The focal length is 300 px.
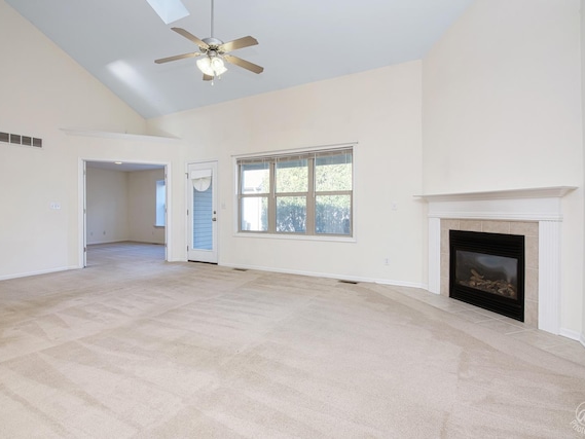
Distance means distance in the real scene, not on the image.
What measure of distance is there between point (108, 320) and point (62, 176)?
407 centimetres

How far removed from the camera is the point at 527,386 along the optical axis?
80.2 inches

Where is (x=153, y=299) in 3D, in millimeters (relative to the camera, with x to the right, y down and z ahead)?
(-1816, 1048, 3843)

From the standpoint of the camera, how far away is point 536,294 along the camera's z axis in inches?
122

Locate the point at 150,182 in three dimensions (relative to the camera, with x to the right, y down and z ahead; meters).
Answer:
(-5.05, -1.31, 10.45)

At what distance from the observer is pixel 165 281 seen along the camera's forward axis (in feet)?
15.9

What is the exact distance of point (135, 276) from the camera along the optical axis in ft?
17.1

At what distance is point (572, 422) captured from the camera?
1690mm

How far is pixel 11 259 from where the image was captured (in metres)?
5.02

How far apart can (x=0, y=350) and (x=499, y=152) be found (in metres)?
5.20

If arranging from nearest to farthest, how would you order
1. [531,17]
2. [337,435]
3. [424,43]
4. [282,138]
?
[337,435] → [531,17] → [424,43] → [282,138]

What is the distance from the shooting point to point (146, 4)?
14.4 feet

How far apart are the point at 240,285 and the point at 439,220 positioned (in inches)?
122

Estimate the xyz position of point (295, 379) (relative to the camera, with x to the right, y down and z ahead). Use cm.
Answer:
(2, 110, 205)

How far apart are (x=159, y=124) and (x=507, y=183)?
694 centimetres

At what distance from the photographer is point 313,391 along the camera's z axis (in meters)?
1.92

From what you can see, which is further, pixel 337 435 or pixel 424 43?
pixel 424 43

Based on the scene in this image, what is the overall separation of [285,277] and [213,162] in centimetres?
294

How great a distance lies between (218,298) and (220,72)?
9.10ft

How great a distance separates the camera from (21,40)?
507 centimetres

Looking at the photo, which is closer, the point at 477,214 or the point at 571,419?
the point at 571,419

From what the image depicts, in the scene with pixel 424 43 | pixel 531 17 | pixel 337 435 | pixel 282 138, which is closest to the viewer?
pixel 337 435

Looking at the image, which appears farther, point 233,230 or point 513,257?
point 233,230
